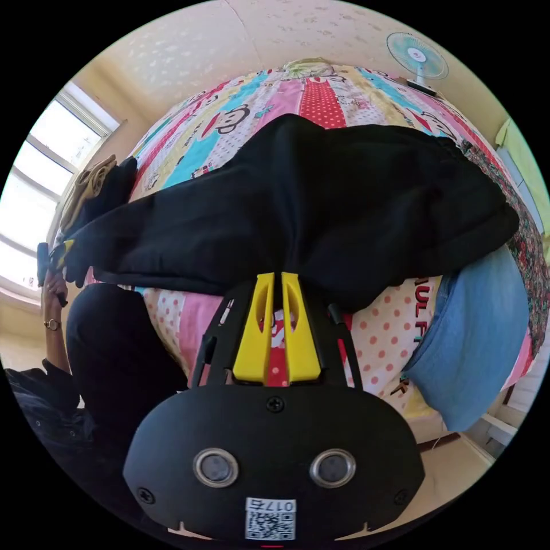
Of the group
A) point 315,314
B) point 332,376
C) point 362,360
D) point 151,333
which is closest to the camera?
point 332,376

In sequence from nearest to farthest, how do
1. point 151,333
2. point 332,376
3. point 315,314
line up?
point 332,376, point 315,314, point 151,333

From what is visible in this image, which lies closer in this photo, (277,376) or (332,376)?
(332,376)

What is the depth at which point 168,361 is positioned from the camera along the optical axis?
196 millimetres

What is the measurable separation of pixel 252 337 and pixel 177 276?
17.1 cm

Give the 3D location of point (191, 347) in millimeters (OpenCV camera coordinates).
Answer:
(-103, 83, 176)

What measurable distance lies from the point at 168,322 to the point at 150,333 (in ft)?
0.143

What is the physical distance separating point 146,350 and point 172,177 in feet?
1.237

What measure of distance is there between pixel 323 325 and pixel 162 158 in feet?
2.121

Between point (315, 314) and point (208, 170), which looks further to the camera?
point (208, 170)

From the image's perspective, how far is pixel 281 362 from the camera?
0.151 m

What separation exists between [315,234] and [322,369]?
0.127m

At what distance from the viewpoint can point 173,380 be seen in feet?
0.606

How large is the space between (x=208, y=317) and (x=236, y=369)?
0.428ft

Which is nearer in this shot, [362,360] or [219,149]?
[362,360]

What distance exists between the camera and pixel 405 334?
127 millimetres

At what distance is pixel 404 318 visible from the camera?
13.2 cm

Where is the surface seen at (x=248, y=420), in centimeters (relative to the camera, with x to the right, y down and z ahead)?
(-0.8, 4.5, 4.0)

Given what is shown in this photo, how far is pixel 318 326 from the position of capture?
79mm

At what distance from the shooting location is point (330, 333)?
2.95 inches

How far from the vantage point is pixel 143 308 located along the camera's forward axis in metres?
0.203

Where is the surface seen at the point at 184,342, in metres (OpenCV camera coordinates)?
(-0.115, 0.080, 0.181)

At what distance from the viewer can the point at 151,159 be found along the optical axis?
40.0 centimetres
